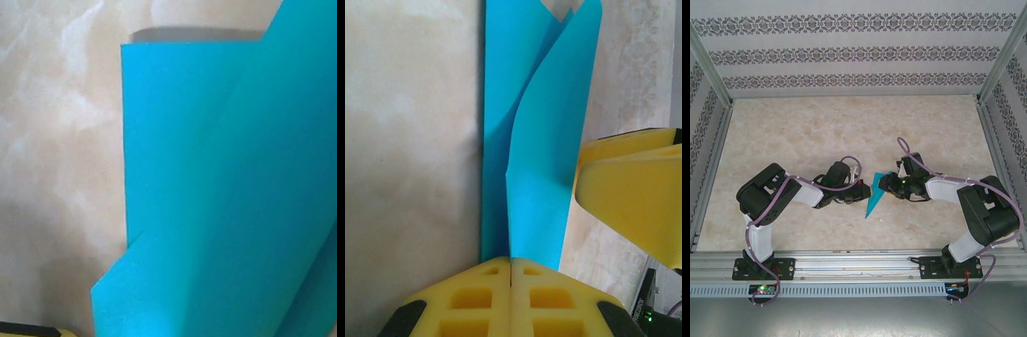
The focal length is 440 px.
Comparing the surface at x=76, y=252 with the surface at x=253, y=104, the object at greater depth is the surface at x=76, y=252.
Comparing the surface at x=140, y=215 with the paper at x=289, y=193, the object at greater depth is the surface at x=140, y=215.
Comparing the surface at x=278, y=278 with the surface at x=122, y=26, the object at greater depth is the surface at x=122, y=26.
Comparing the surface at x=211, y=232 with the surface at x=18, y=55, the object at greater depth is the surface at x=18, y=55.
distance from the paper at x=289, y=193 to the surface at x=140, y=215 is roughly 5.3 cm
